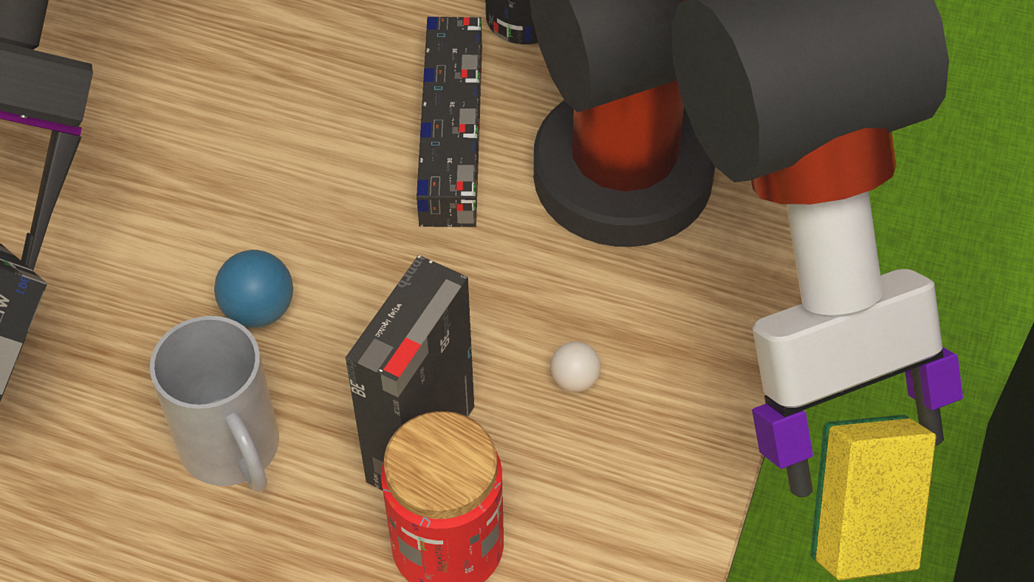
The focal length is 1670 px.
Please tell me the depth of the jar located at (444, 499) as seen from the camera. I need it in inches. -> 39.8 inches
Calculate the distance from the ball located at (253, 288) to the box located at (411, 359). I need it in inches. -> 8.3 inches
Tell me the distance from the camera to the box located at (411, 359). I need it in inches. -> 40.3 inches
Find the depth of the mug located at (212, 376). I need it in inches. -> 45.9 inches
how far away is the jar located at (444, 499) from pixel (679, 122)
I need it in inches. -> 14.5 inches
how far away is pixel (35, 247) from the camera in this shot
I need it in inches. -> 43.6 inches
